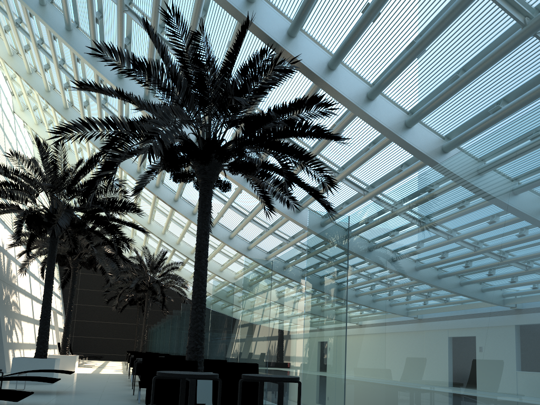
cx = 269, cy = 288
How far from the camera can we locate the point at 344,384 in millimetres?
5037

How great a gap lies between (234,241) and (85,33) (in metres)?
9.65

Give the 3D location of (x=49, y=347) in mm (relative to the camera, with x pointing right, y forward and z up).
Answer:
(-12254, 25589, -3295)

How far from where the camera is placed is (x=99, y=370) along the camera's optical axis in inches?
802

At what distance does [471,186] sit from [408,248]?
2.80 feet

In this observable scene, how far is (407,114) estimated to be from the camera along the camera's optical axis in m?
9.44

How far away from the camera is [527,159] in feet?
9.70

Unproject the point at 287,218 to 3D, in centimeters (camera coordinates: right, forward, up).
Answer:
(58, 1502, 229)

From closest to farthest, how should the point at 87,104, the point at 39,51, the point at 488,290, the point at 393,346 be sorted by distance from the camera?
the point at 488,290 → the point at 393,346 → the point at 39,51 → the point at 87,104

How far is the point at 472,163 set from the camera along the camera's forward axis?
11.3 ft

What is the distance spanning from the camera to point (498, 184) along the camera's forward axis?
3174mm

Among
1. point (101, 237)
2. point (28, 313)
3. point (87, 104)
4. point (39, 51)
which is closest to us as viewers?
point (101, 237)

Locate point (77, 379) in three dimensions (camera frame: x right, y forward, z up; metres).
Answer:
(-5.92, 14.15, -2.81)

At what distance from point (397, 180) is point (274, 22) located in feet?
14.9

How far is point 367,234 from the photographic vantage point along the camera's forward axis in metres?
4.86

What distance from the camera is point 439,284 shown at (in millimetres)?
3672

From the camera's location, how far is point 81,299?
35814 millimetres

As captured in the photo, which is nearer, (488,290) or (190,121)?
(488,290)

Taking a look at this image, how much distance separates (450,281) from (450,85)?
5871 mm

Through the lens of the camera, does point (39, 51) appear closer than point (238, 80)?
No

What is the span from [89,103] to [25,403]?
1388 cm

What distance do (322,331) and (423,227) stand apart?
1.66 metres

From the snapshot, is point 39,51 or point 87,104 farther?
point 87,104
